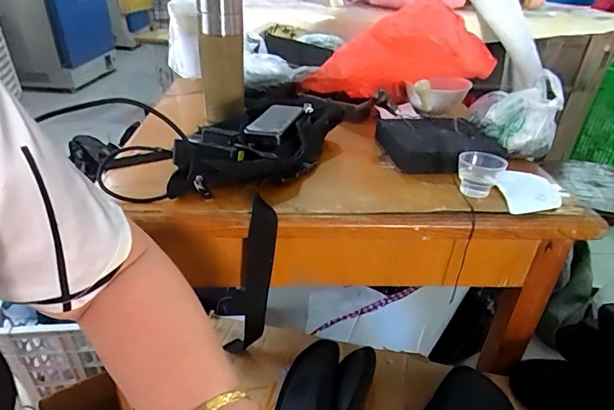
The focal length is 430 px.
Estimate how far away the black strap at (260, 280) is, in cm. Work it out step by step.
Opposite edges: (264, 200), (246, 349)
True size ≈ 19.0 cm
Size in pixels = √((264 - 246)² + (349 - 200)²) = 150 px
Distance = focal length · true size / size in pixels = 430 · 19.0 / 150 = 54.5 cm
